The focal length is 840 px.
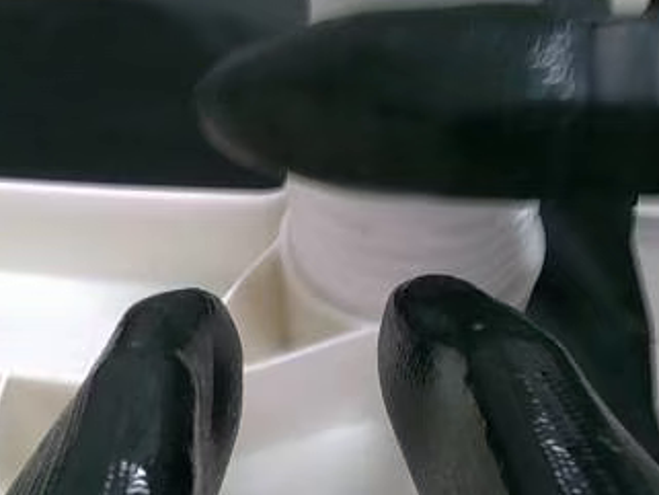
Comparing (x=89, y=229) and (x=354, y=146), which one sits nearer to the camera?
(x=354, y=146)

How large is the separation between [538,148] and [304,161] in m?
0.032

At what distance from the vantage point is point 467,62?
0.103m

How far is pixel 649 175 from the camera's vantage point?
10.6 cm

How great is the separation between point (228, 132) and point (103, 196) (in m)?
0.089

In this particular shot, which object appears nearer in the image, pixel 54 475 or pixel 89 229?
pixel 54 475

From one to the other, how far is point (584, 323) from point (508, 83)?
12.6cm

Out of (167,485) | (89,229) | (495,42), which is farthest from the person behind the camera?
(89,229)

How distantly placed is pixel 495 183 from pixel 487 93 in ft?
0.039

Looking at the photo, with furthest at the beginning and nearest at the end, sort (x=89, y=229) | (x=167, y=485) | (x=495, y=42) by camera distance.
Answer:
(x=89, y=229) > (x=495, y=42) > (x=167, y=485)

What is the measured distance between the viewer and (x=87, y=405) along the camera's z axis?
0.226ft

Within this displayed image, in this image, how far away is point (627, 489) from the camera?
64 mm

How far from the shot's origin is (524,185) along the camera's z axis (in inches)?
4.23

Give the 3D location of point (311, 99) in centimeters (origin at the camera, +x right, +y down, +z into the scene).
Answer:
(-0.3, -2.0, 11.3)

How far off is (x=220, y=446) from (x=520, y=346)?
0.100 feet

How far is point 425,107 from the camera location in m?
0.105

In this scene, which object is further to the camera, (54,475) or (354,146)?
(354,146)

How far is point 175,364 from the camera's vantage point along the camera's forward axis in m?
0.075

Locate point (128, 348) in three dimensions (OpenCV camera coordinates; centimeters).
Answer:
(-1.9, 1.0, 7.8)

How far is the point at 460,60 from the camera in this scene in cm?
10.3

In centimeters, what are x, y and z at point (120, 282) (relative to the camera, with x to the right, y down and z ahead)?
(-5.2, 0.9, 20.8)

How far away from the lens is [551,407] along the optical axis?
2.77 inches
